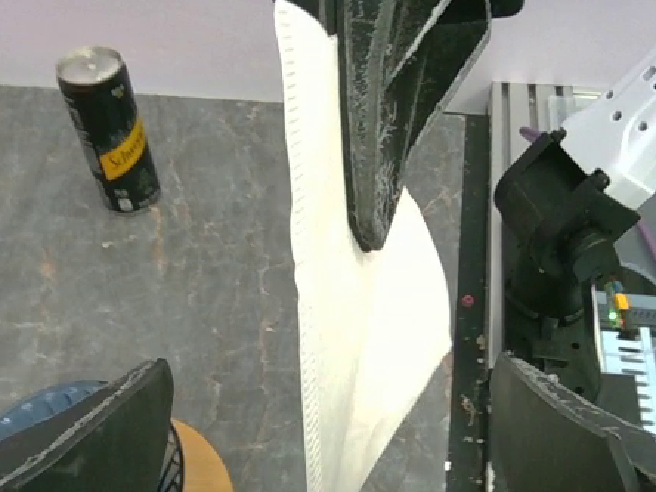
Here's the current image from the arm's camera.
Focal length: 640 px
the filter located at <364, 308> approach depth from the jaw tips ... 0.02 metres
